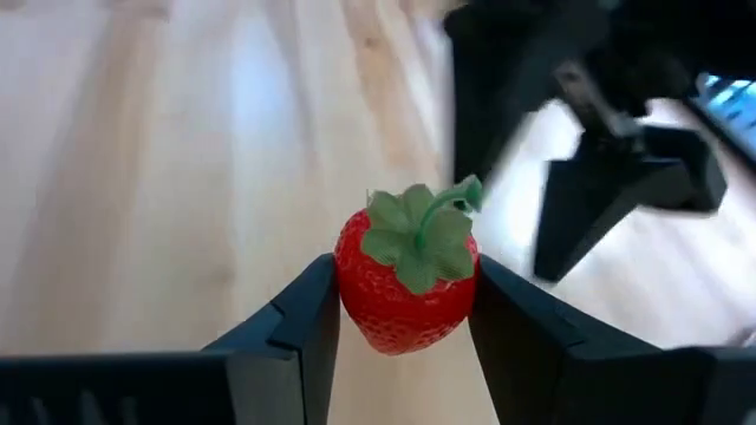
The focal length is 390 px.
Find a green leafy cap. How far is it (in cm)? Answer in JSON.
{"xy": [418, 231], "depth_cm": 9.1}
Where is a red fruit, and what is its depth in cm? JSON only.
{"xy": [403, 319], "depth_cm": 8.8}
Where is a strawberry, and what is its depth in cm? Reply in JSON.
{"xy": [405, 252], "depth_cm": 9.0}
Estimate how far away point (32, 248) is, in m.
0.145
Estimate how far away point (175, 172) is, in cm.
18.7
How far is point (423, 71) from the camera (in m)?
0.338
